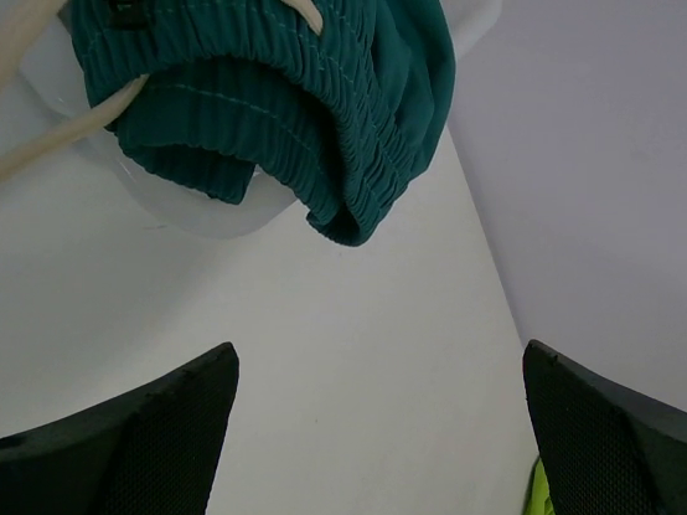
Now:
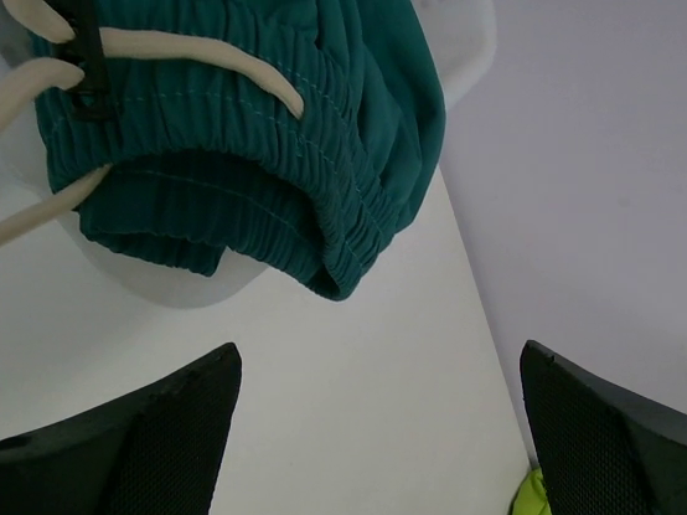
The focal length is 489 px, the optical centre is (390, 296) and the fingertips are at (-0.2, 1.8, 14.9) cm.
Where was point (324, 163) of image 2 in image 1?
[344, 81]
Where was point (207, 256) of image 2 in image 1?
[236, 179]
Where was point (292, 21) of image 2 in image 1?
out of view
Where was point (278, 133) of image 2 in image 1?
[300, 45]
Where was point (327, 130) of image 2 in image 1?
[346, 51]
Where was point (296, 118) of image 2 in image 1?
[317, 34]
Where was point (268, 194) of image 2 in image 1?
[291, 115]
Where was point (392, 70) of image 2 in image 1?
[402, 13]
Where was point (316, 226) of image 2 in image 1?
[337, 150]
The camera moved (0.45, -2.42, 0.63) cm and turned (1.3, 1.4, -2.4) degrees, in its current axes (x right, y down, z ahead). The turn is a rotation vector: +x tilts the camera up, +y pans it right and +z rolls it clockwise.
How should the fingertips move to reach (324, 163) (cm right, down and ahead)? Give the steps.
In image 1: (344, 81)
Lens distortion: small
With the camera's turn undone = (344, 81) rotated by (-1.3, -1.4, 2.4) degrees = (341, 92)
Parallax in y = 92 - 163 = -71 px
Pixels from centre = 92 - 296 = -204 px
Depth = (focal length × move down - pixels from centre × move ahead) / parallax = (489 × (-2.42) - (-204) × 0.63) / (-71) = (-1183.38 - (-128.52)) / (-71) = -1054.86 / (-71) = 14.9 cm
Right of the camera = (x - centre x) × depth / focal length = (324 - 390) × 14.9 / 489 = -2.0 cm
Down from the camera = (y - centre y) × depth / focal length = (163 - 296) × 14.9 / 489 = -4.1 cm
From the fingertips = (right, down, depth) - fingertips = (-2.0, -4.1, 14.9) - (-0.2, 1.8, 14.9) = (-1.8, -5.9, 0.0) cm
Would closing now pinch that exact spot? no
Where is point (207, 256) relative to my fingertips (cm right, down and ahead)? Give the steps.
In image 1: (236, 179)
Lens distortion: small
With the camera's turn undone = (236, 179) rotated by (-1.3, -1.4, 2.4) degrees = (228, 183)
Parallax in y = 183 - 256 = -73 px
Pixels from centre = 183 - 296 = -113 px
Depth = (focal length × move down - pixels from centre × move ahead) / parallax = (489 × (-2.42) - (-113) × 0.63) / (-73) = (-1183.38 - (-71.19)) / (-73) = -1112.19 / (-73) = 15.2 cm
Right of the camera = (x - centre x) × depth / focal length = (207 - 390) × 15.2 / 489 = -5.7 cm
Down from the camera = (y - centre y) × depth / focal length = (256 - 296) × 15.2 / 489 = -1.2 cm
From the fingertips = (right, down, depth) - fingertips = (-5.7, -1.2, 15.2) - (-0.2, 1.8, 14.9) = (-5.5, -3.0, 0.3) cm
Would closing now pinch that exact spot? no
